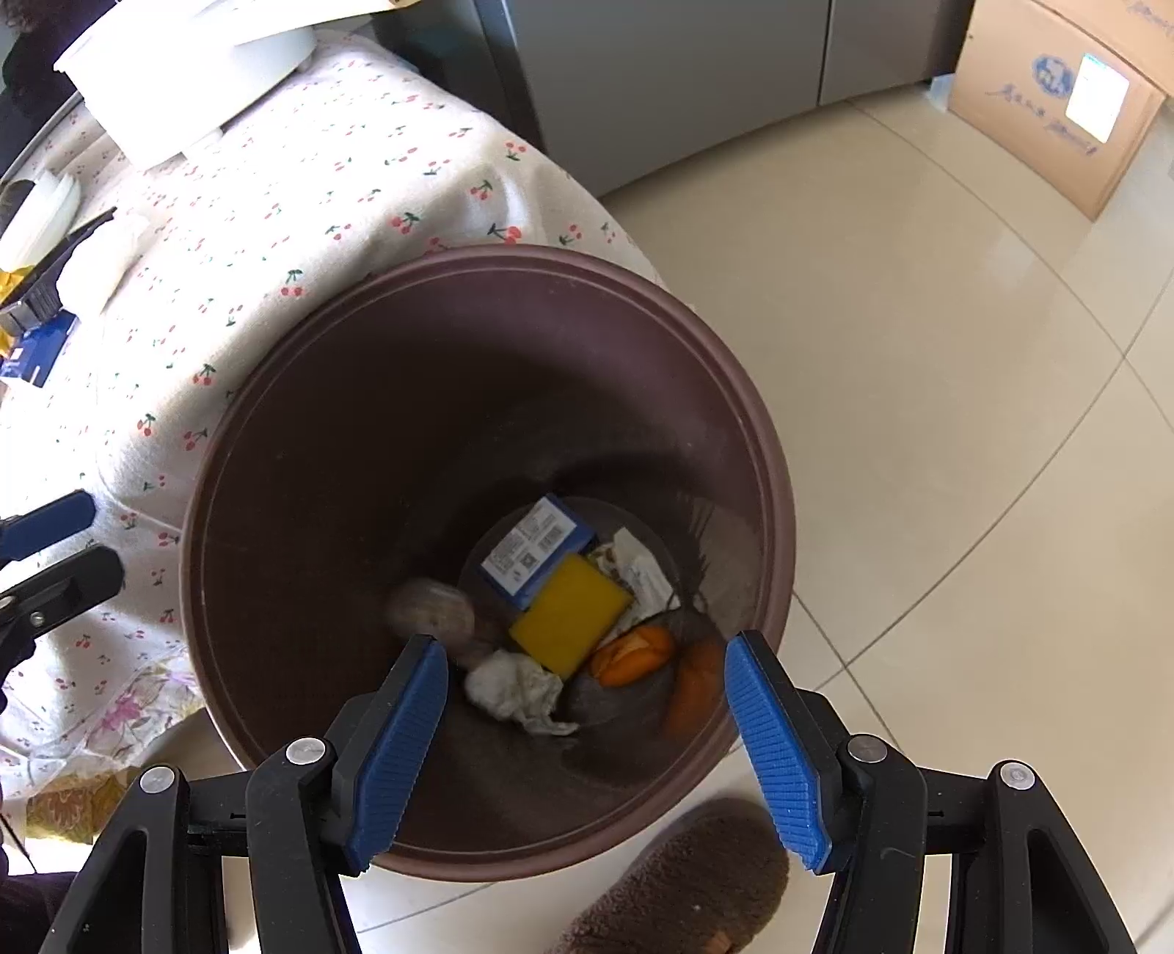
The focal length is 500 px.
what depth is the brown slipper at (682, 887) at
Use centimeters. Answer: 26 cm
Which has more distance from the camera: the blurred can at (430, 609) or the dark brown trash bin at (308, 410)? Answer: the blurred can
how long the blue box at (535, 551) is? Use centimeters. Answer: 9 cm
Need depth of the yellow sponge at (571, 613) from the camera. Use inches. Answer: 14 in
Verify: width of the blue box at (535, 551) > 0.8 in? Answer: yes
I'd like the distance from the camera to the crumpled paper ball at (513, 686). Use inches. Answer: 13 in
